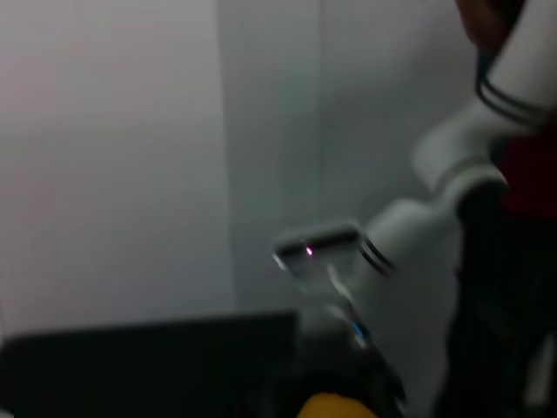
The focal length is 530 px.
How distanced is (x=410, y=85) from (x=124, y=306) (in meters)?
0.618

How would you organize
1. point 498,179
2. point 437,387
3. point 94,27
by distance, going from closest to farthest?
point 498,179, point 94,27, point 437,387

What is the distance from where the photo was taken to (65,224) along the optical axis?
2.803ft

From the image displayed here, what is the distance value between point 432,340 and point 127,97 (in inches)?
28.77

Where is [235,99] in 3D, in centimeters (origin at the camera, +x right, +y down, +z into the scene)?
(-6.0, -18.0, 85.3)

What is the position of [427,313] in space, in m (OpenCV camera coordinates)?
(0.302, 0.198, 1.038)

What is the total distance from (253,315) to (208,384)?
196 mm

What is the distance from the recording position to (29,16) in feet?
2.501

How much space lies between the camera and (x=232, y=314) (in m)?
0.960

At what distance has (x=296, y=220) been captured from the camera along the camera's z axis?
0.934m

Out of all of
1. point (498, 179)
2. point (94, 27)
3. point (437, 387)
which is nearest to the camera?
point (498, 179)

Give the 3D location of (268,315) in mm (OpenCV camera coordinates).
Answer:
(-7, 189, 958)

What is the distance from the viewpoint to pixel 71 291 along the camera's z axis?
0.889 m

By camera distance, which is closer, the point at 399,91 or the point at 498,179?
the point at 498,179

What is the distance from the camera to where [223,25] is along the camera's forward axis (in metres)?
0.819

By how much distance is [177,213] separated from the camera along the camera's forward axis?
887mm

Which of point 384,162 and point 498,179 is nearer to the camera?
point 498,179

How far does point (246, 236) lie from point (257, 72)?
0.277 m

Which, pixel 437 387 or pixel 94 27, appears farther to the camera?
pixel 437 387

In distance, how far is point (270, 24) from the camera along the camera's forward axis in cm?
83.2

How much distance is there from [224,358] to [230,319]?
0.115 m

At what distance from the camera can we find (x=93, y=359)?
858 mm

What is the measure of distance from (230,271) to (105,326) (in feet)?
0.761
